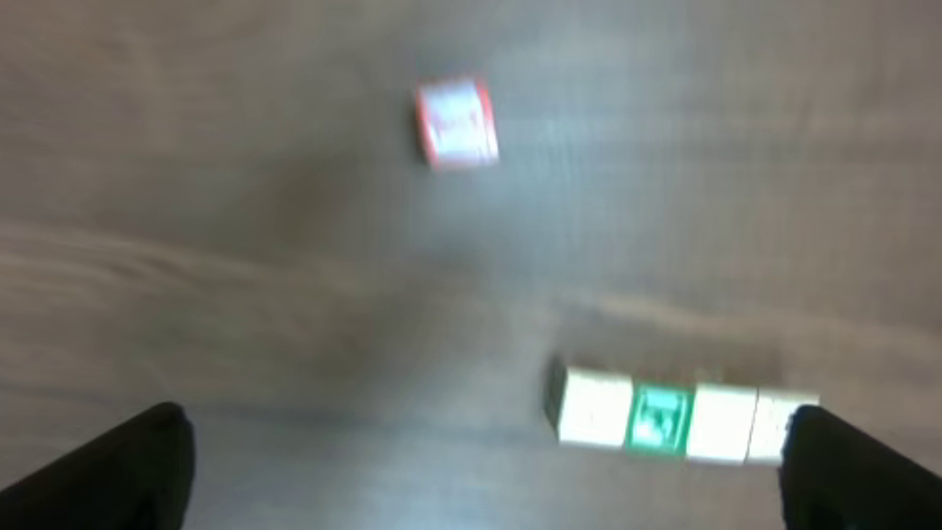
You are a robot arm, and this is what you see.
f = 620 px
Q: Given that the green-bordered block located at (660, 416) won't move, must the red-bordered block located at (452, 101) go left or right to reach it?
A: right
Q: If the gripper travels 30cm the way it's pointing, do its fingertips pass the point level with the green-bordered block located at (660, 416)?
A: Yes
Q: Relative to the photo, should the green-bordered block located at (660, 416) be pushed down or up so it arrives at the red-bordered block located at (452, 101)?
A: up
